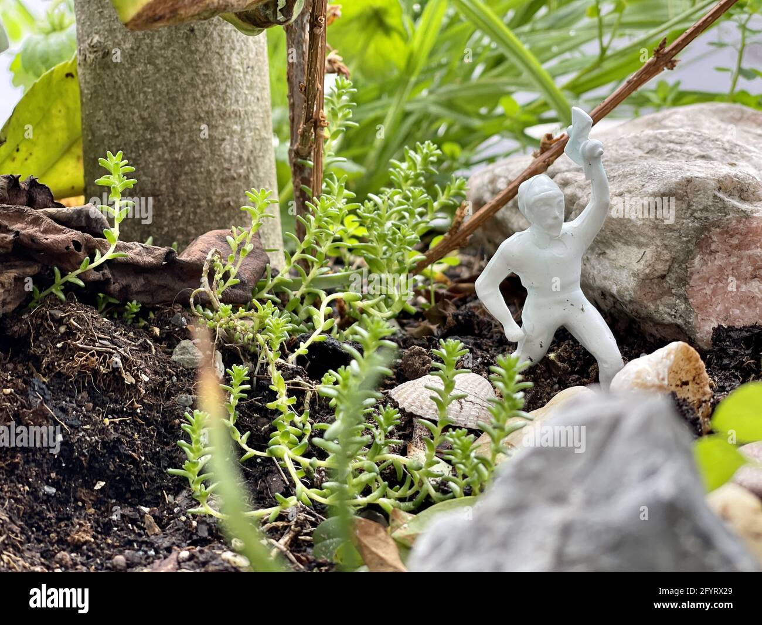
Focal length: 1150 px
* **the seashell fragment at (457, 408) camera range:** 22.8 cm.
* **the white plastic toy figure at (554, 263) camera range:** 23.1 cm.
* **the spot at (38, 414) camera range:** 21.1 cm.
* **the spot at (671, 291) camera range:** 25.1 cm.
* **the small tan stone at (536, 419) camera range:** 21.3 cm.
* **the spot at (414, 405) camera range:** 22.9 cm.
